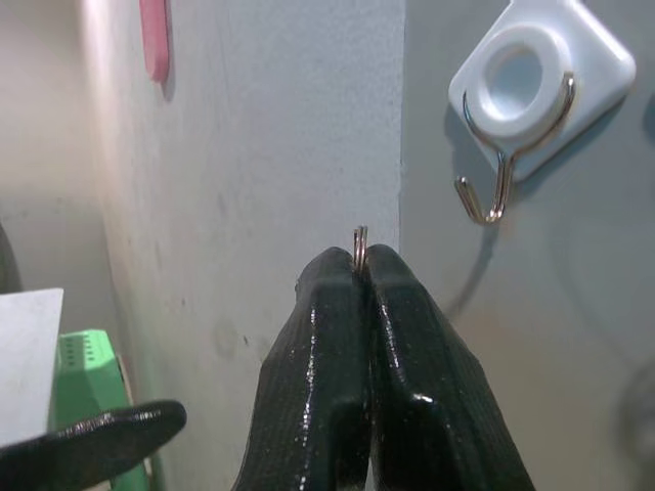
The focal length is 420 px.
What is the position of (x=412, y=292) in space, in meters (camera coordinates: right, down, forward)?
(0.015, 0.009, 0.074)

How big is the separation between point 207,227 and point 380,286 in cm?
37.8

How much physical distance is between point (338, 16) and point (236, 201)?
18.6 cm

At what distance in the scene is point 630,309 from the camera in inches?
3.76

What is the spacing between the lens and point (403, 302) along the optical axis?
71 millimetres

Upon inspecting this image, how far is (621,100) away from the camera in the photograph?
9.3 centimetres

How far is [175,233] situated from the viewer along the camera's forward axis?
0.566 metres

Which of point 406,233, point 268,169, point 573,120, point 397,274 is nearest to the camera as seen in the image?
point 397,274

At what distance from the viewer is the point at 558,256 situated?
109 mm

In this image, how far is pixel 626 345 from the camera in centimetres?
9.7

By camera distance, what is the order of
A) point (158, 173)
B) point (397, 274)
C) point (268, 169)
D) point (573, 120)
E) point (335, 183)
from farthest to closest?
1. point (158, 173)
2. point (268, 169)
3. point (335, 183)
4. point (573, 120)
5. point (397, 274)

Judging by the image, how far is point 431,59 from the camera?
0.141 meters

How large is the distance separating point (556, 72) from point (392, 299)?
0.071m

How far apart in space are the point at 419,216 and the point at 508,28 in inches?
2.65

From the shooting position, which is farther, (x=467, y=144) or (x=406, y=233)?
(x=406, y=233)

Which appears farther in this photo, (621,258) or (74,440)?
(74,440)

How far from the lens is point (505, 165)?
118 mm

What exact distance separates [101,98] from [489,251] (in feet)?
3.509

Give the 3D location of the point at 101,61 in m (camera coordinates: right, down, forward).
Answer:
(-0.481, -0.389, 0.882)

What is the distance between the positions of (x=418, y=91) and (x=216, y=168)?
0.870ft

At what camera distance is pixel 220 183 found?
1.229ft

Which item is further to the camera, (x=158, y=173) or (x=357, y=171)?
(x=158, y=173)

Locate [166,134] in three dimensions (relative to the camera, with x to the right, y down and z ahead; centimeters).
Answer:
(-20.1, -13.7, 51.8)
